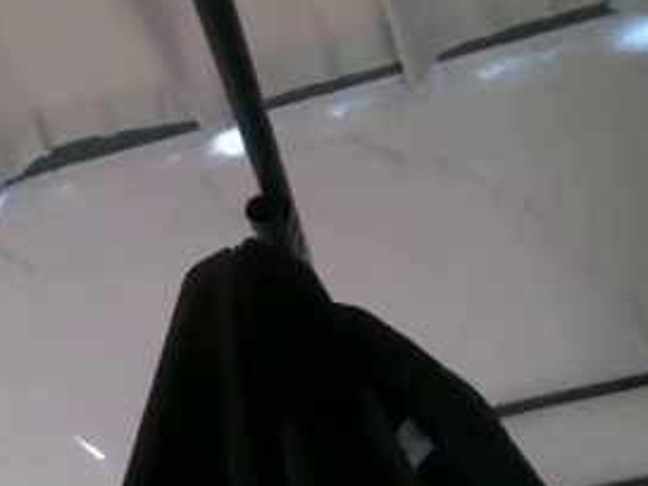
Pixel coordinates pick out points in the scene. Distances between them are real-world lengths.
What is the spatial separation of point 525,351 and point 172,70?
2.590ft

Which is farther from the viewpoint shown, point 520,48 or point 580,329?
point 520,48

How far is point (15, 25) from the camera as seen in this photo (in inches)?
52.92

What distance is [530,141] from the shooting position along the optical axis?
146.2 cm

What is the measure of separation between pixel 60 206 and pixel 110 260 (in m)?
0.20

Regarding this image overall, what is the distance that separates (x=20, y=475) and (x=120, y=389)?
0.23 m

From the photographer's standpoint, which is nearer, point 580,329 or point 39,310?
point 580,329

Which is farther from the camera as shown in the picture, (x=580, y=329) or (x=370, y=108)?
(x=370, y=108)

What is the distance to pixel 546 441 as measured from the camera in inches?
46.17

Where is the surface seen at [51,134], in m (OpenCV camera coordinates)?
(-0.579, -0.233, 1.593)

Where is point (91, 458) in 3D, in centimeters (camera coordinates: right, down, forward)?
(-39.6, 37.2, 126.3)

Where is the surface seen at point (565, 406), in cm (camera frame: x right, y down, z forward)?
(34.6, 24.2, 119.7)

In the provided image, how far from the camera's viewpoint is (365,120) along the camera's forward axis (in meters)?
1.55

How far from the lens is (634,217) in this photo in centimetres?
134.8

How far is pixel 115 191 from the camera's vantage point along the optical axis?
1566 mm

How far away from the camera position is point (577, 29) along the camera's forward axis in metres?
1.56

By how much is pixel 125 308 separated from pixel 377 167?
53.8 centimetres

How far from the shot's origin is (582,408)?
119.2 centimetres

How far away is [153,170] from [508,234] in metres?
0.70

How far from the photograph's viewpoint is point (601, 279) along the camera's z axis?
129.9 cm

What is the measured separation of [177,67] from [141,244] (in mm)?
342
